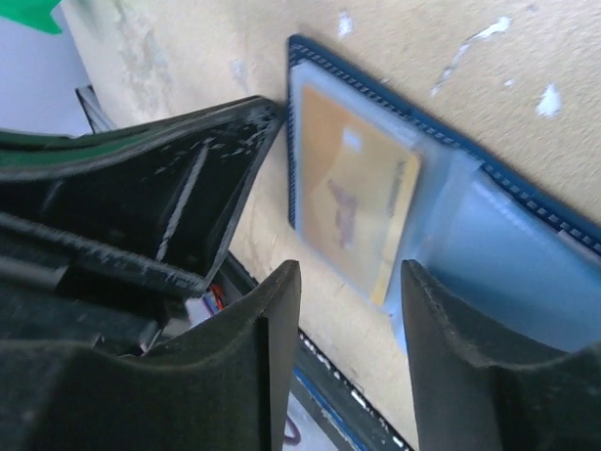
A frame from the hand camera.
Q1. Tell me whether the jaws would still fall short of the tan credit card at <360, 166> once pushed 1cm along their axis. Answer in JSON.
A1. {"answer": true}

